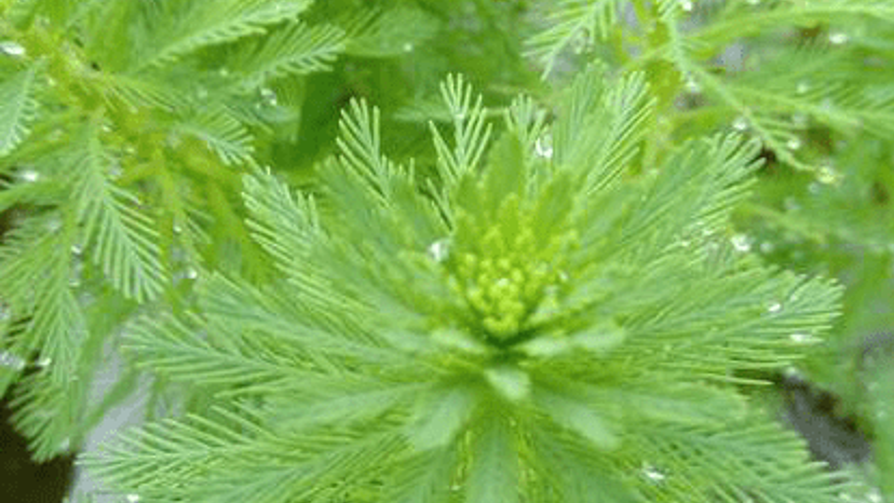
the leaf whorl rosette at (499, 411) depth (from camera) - 0.208 m
